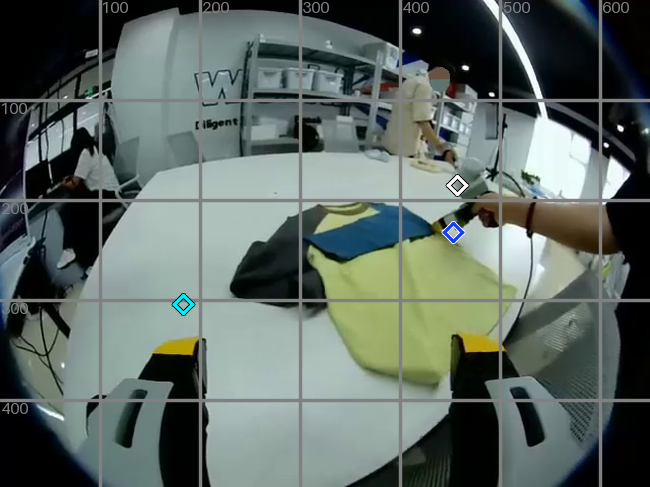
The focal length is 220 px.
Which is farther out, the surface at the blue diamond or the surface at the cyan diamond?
surface at the blue diamond
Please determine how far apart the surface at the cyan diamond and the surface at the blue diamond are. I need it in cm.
57.4
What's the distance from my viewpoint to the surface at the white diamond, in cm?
35.9
